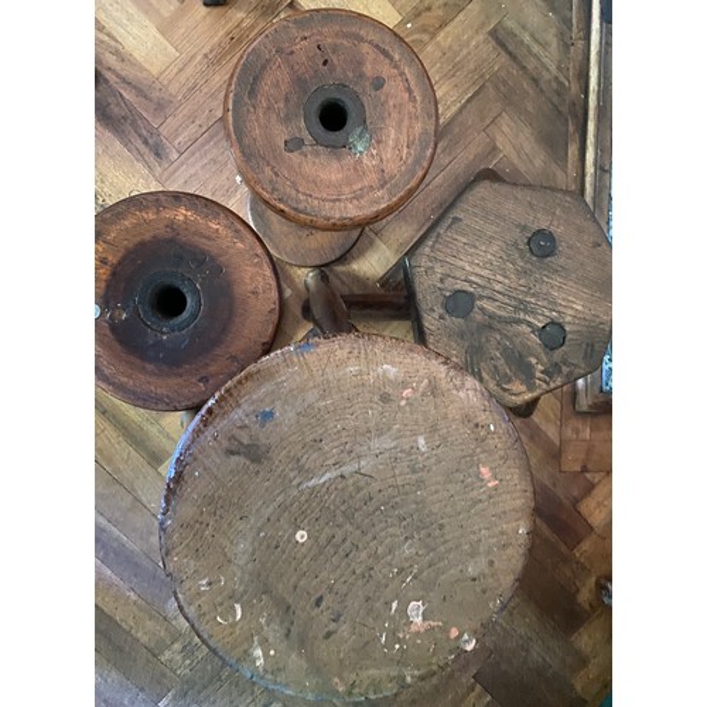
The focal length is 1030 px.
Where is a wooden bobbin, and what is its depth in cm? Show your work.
Pixel: (328, 129)
Edge pixels: (306, 265), (345, 13)
Span in the image = sqrt((345 - 306)^2 + (265 - 13)^2) = 255 px
Actual span ≈ 26.0 cm
Distance = focal length * actual span / span in the image = 1030 * 26.0 / 255 = 105.0 cm
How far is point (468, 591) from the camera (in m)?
0.941
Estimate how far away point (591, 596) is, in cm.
144.6
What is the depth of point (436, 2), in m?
1.449
